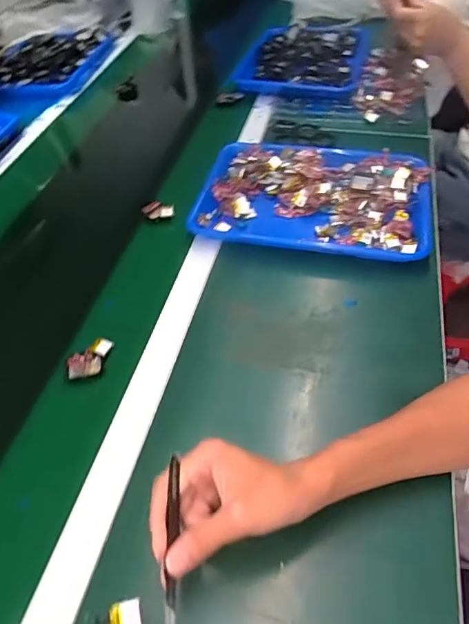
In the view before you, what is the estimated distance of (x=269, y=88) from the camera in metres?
0.944

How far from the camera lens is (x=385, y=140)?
86.2cm

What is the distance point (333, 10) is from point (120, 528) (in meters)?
1.285

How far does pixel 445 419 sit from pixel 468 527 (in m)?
0.655

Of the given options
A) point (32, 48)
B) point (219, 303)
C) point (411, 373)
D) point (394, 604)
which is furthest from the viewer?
point (32, 48)

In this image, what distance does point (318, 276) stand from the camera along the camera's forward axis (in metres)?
0.654

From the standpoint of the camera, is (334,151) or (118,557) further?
(334,151)

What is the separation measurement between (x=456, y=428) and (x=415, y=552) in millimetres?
109

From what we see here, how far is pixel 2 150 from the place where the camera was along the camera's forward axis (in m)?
0.888

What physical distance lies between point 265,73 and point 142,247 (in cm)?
53.5

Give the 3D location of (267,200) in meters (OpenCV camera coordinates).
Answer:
(0.051, -0.172, 0.734)

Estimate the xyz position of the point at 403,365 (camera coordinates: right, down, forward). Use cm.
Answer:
(19.0, 6.0, 53.6)

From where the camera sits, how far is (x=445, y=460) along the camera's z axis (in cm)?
42.7

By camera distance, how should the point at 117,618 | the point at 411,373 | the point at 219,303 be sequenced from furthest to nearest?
the point at 219,303, the point at 411,373, the point at 117,618

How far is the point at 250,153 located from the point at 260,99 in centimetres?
23.9

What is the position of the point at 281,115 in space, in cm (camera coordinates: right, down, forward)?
(8.9, -37.5, 91.1)

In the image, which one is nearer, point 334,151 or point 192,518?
point 192,518

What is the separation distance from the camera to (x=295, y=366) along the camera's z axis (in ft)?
1.765

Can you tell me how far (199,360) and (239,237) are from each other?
0.216 m

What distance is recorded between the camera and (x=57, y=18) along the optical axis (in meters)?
1.255

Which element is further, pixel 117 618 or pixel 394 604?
pixel 394 604

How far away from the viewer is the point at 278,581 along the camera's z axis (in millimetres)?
395

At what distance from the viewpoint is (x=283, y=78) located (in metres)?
0.940
